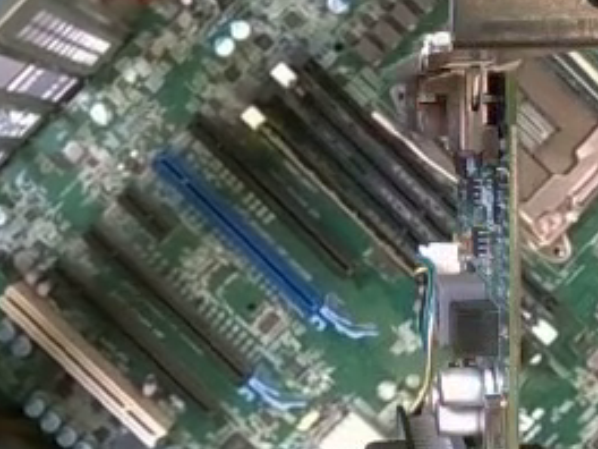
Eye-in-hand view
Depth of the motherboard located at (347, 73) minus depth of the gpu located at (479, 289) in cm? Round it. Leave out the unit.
21
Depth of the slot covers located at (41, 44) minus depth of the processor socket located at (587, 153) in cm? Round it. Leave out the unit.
-6
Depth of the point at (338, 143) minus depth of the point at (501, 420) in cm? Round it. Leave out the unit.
22
